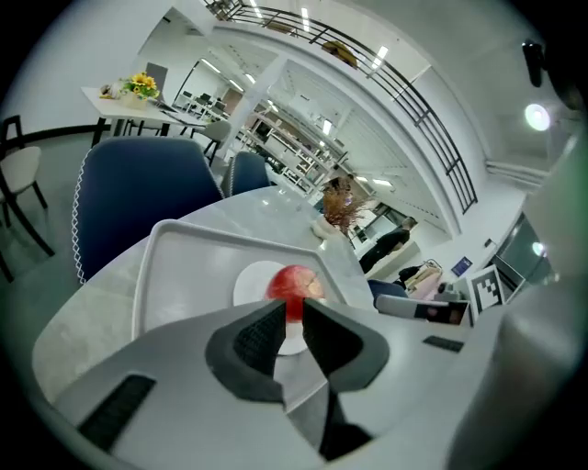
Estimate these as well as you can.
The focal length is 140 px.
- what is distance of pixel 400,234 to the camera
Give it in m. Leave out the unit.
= 2.10
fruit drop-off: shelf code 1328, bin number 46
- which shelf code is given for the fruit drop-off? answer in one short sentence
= the shelf code is 1328.
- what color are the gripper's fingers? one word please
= black
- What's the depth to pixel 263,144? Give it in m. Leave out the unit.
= 2.21
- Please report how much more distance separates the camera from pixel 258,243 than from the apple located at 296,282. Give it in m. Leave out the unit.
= 0.11
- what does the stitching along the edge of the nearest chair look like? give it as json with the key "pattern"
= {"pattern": "white zigzag"}
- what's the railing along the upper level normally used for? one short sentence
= it keeps people from falling off the upper level.
